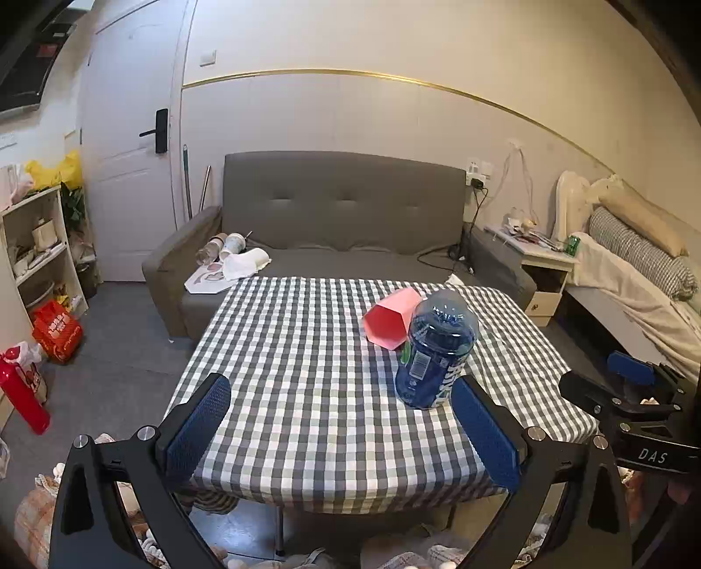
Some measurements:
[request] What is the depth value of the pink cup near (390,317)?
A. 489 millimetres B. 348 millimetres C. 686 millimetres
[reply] B.
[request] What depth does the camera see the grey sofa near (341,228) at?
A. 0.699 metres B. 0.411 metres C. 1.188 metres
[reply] C.
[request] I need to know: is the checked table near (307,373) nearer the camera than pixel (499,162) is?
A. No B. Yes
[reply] B.
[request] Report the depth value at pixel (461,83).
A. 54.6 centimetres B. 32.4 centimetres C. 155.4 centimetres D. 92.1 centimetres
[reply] D.
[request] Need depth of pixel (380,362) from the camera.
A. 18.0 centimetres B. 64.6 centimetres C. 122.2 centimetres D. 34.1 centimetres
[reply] D.
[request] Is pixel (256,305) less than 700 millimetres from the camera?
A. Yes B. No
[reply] A.
